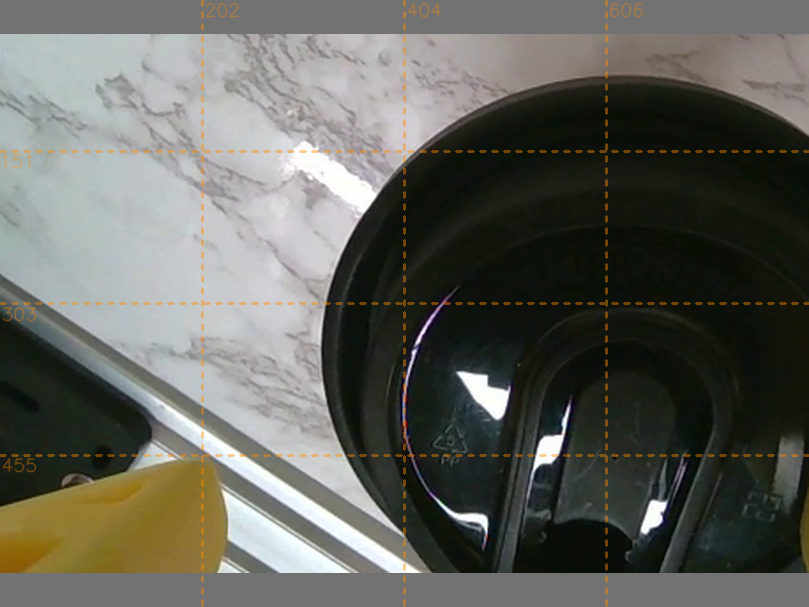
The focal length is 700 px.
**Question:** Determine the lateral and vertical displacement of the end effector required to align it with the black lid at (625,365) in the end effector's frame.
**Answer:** Right 14 mm / up 19 mm.

